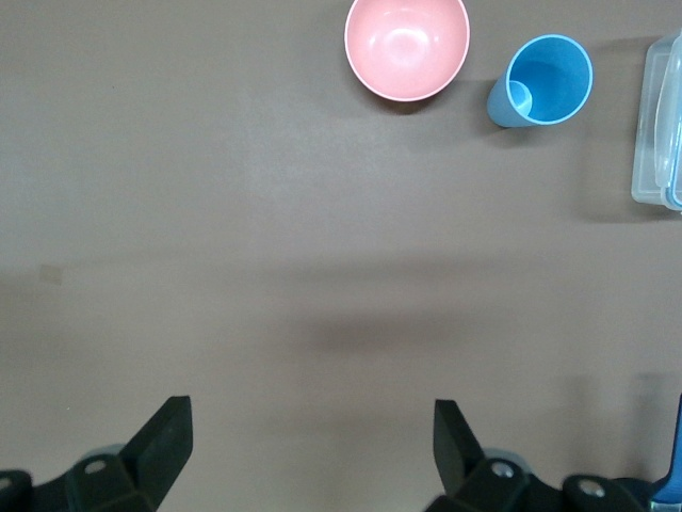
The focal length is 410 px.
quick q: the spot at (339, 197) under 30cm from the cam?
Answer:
no
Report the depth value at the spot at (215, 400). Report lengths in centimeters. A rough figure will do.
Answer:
Its depth is about 57cm.
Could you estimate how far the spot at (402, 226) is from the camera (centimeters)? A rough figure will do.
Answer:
I'd estimate 53cm.
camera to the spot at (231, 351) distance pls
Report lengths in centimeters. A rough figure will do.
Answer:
It's roughly 56cm from the lens.
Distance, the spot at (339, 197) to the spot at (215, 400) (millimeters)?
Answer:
Looks like 328mm.
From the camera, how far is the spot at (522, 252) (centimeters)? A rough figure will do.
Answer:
Looks like 53cm.
